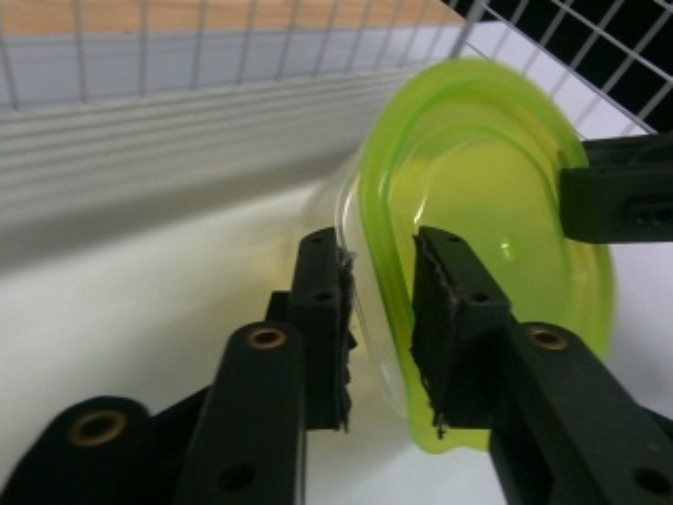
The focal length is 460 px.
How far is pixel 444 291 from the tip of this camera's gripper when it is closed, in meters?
0.034

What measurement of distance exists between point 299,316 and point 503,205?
0.096 m

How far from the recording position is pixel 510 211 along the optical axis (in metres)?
0.147

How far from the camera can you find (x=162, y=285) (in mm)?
158

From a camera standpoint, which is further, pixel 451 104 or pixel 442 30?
pixel 442 30

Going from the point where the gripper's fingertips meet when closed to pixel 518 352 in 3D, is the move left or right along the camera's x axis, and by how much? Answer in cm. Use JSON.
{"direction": "right", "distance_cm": 1.7}

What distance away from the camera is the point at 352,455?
156 mm

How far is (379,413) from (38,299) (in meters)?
0.121

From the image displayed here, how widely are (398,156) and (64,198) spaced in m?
0.127

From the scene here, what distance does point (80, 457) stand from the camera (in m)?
0.052

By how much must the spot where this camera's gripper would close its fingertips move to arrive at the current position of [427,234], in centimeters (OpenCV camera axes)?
(1.1, -1.2, -1.1)

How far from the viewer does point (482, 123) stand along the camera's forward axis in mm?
136

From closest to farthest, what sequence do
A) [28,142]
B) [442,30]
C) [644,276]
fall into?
[28,142] → [644,276] → [442,30]

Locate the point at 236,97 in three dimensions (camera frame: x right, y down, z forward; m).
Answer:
(-0.052, -0.080, 0.236)

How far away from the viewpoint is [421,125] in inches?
5.01

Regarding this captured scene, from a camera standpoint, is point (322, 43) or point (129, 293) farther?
point (322, 43)

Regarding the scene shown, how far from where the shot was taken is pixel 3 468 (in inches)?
4.46

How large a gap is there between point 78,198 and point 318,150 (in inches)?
4.37

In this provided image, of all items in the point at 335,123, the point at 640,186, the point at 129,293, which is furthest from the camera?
the point at 335,123

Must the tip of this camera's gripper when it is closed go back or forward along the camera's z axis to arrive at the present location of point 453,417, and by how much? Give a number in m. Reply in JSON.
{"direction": "back", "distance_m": 0.031}

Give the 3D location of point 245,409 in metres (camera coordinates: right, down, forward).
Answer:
(-0.011, 0.019, 0.056)

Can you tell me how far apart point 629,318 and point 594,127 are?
21.3 cm

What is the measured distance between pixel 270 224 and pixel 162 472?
139 millimetres

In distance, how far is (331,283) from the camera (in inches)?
3.25

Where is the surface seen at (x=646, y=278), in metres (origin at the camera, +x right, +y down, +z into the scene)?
(0.190, 0.016, 0.277)

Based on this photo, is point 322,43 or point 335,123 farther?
point 322,43

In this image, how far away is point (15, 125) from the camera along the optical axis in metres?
0.180
